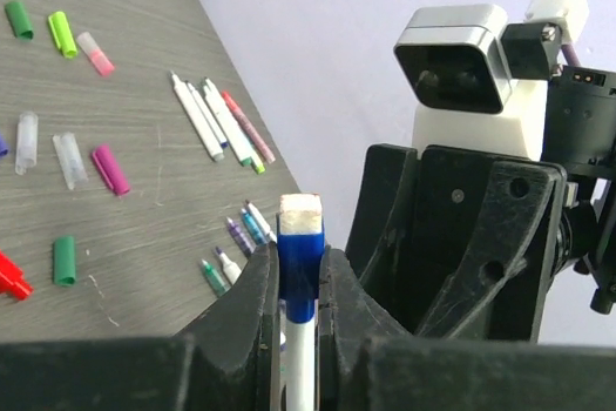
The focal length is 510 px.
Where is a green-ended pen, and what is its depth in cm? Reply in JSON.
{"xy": [214, 278], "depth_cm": 43.4}
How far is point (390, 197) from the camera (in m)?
0.22
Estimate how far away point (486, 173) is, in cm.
20.7
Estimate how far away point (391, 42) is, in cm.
65.3
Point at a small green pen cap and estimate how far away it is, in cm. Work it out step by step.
Position in the image: (66, 276)
Edges: (64, 236), (64, 285)
Size in pixels = 285 - 236 = 49 px
Actual size ≈ 3.2 cm
Depth = focal length × actual size / size in pixels = 510 × 3.2 / 49 = 33.3 cm
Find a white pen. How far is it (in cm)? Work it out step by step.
Position in the image: (183, 93)
Edges: (172, 72), (220, 160)
Size in pixels = √((220 - 172)² + (160 - 72)²) = 100 px
Actual size ≈ 11.0 cm
Depth = focal length × actual size / size in pixels = 510 × 11.0 / 100 = 56.1 cm
